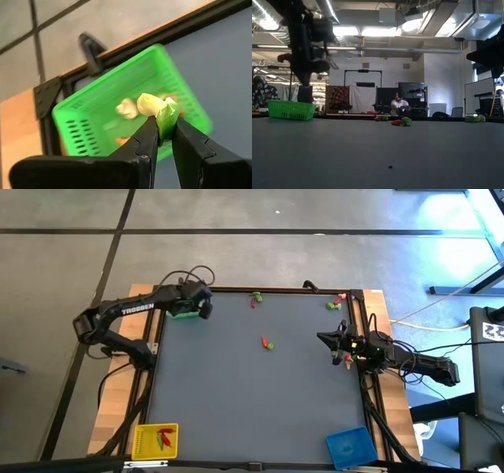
Operator: Estimate the distance from the fingertips to the basket at pixel (108, 113). Use a full sentence.
Robot: The basket at pixel (108, 113) sits 16.2 centimeters from the gripper's fingertips.
